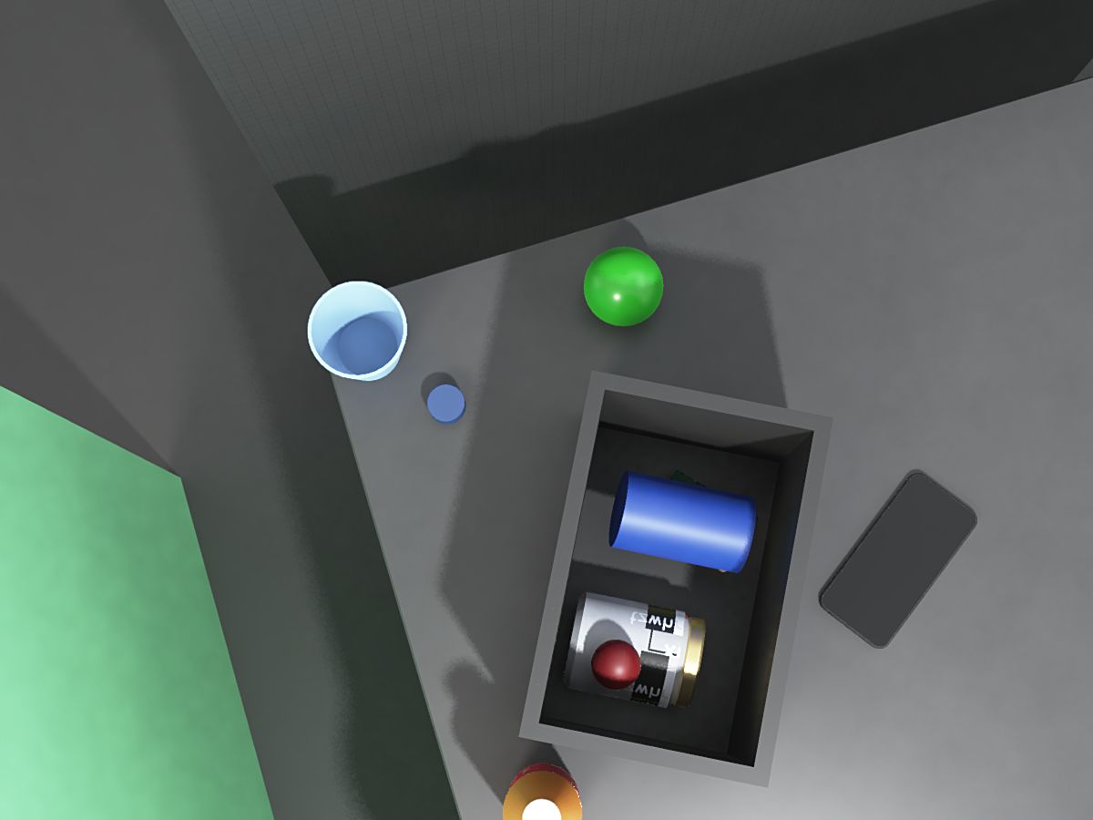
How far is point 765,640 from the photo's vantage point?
142.8cm

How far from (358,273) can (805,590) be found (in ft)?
2.736

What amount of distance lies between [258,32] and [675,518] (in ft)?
1.738

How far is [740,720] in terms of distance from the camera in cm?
149.2

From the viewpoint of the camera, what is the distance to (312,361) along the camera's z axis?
93.57 inches

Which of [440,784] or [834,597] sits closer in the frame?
[834,597]

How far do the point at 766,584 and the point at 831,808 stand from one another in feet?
0.733

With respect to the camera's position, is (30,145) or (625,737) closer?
(625,737)

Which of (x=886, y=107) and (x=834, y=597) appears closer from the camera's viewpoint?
(x=834, y=597)

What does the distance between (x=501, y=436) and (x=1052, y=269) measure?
55.0 centimetres

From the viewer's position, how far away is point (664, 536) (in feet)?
4.771

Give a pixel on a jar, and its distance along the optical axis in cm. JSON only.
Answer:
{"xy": [653, 640], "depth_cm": 148.4}

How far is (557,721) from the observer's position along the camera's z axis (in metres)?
1.503

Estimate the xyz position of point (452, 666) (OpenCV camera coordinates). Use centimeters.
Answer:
(-8.7, 23.7, 156.9)

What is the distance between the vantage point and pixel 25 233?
2.407 m

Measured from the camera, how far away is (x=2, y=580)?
1.419 metres

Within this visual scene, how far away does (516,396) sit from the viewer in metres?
1.607

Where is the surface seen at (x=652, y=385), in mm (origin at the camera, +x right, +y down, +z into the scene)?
(86, -20, 1385)
